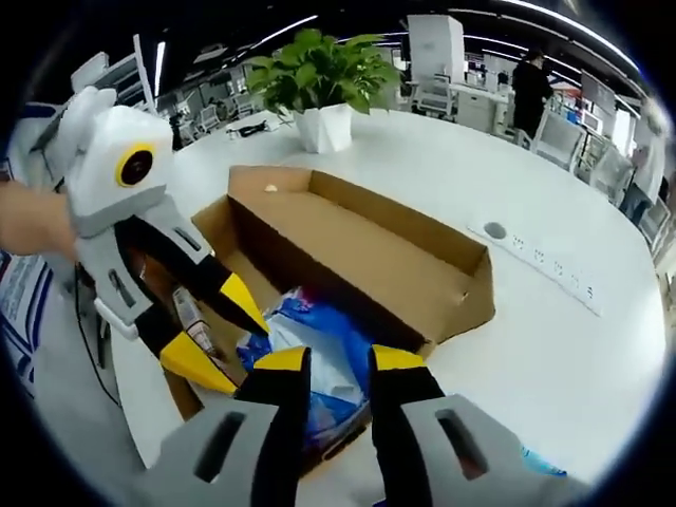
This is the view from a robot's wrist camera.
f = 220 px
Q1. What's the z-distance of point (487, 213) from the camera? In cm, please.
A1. Close to 31.6 centimeters.

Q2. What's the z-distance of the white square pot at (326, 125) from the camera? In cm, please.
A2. Close to 47.7 centimeters.

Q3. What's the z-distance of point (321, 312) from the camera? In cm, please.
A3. Close to 17.7 centimeters.

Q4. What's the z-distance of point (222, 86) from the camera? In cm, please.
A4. Close to 414.0 centimeters.

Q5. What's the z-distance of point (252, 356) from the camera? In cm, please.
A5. Close to 16.9 centimeters.

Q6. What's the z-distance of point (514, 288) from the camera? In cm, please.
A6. Close to 21.6 centimeters.

